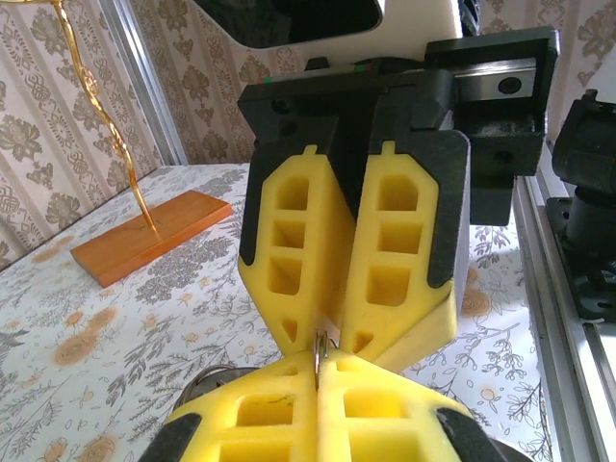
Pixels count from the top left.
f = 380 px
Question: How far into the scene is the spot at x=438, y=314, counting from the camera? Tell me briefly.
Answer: 8.9 cm or so.

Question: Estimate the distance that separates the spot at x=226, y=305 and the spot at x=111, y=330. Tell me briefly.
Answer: I get 12.9 cm.

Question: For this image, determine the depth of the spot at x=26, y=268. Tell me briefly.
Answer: Depth: 55.8 cm.

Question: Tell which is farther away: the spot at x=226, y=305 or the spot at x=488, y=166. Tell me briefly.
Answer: The farther one is the spot at x=226, y=305.

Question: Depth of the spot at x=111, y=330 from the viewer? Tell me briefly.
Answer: Approximately 40.5 cm.

